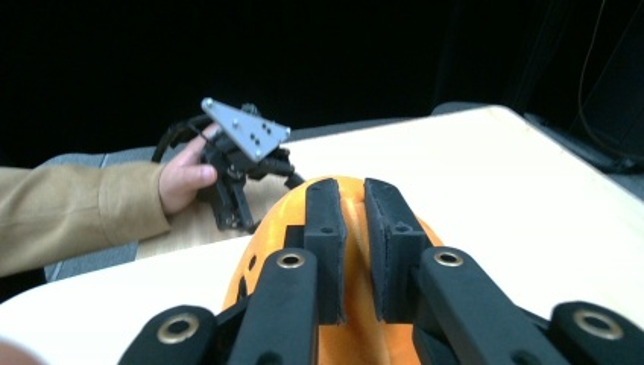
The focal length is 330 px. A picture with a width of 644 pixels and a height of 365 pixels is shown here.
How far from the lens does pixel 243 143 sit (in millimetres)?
300

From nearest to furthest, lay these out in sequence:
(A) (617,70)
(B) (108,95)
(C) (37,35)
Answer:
(C) (37,35)
(B) (108,95)
(A) (617,70)

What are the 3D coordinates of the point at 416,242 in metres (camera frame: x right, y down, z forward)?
(0.022, 0.014, 0.077)

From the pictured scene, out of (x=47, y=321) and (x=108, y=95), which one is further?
(x=108, y=95)

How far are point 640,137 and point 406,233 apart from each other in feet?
5.587

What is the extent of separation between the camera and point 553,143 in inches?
19.33

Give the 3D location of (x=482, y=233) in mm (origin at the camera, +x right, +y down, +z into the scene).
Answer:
(181, 58, 371)

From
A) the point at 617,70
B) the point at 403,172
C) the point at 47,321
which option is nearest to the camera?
the point at 47,321

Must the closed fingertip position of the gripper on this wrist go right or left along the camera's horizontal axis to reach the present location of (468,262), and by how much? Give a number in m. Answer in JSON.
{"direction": "right", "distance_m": 0.022}

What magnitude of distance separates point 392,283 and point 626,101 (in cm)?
167.4

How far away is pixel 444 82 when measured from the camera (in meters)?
1.388

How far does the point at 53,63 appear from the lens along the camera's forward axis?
0.945m

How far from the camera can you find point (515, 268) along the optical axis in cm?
33.5

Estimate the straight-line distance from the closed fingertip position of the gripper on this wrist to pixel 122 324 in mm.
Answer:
174

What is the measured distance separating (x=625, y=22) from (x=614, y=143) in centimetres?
46.1

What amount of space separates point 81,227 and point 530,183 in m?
0.530

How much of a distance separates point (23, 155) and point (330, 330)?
140.0 centimetres

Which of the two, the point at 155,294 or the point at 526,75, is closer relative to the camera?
the point at 155,294

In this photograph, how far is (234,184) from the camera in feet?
1.131

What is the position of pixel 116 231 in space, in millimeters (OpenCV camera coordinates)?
(-216, 52, 346)

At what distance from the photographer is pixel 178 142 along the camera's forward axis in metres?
0.376

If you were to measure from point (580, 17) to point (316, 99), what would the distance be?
3.436ft

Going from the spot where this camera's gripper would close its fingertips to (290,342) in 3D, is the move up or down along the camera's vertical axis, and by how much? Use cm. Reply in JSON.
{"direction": "down", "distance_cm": 1.8}

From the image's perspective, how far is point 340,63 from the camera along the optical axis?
120.1cm

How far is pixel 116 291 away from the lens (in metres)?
0.184

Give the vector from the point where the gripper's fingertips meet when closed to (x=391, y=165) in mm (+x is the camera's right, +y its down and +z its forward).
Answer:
(90, -31, 356)
